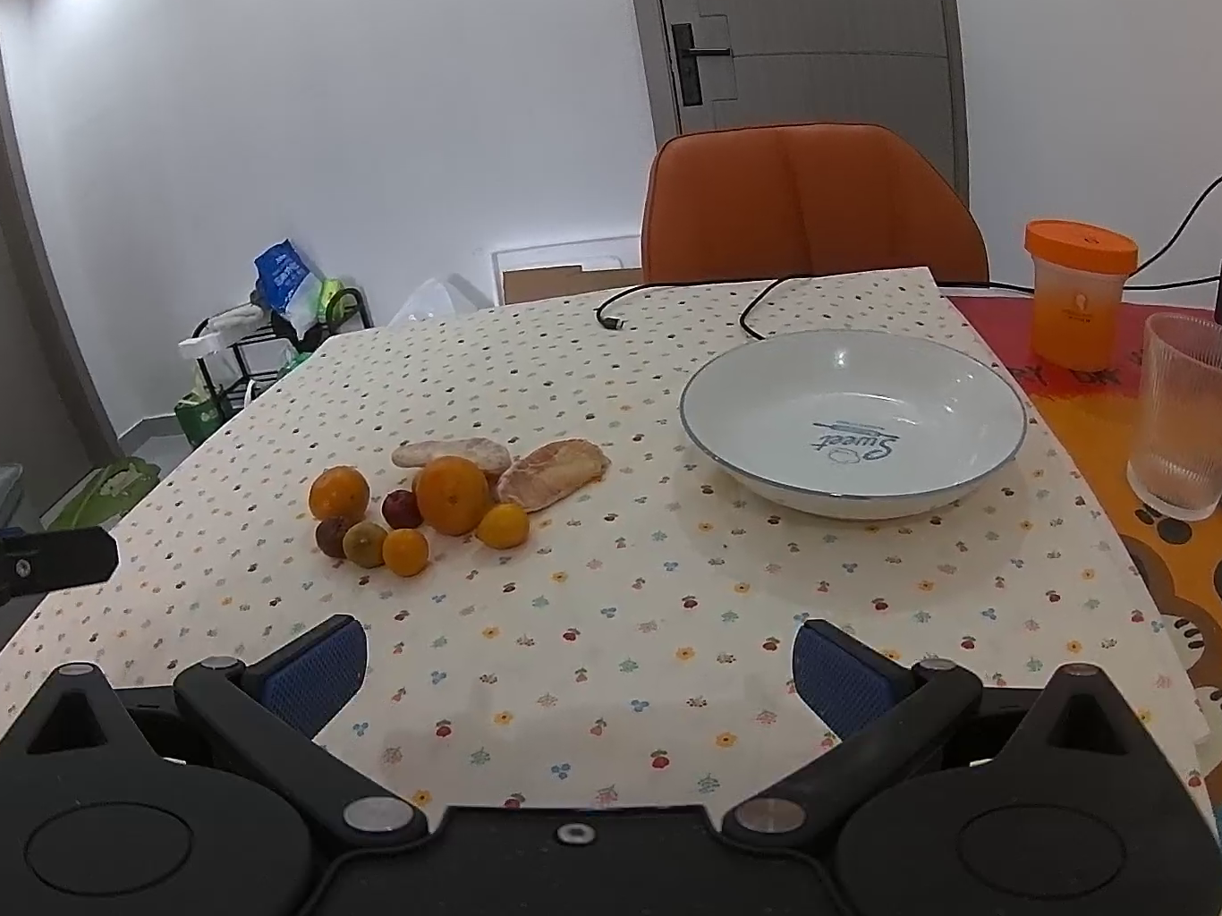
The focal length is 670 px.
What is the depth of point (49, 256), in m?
2.001
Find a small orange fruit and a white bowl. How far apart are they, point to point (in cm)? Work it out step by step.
Small orange fruit: pixel (450, 487), depth ≈ 36.3 cm
White bowl: pixel (872, 427), depth ≈ 39.3 cm
Difference across the image ≈ 25.8 cm
Depth difference = 39.3 - 36.3 = 3.0 cm
Distance = √(difference across the image² + depth difference²) = √(25.8² + 3.0²) = 26.0 cm
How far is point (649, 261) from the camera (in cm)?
72.7
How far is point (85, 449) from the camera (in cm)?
233.7
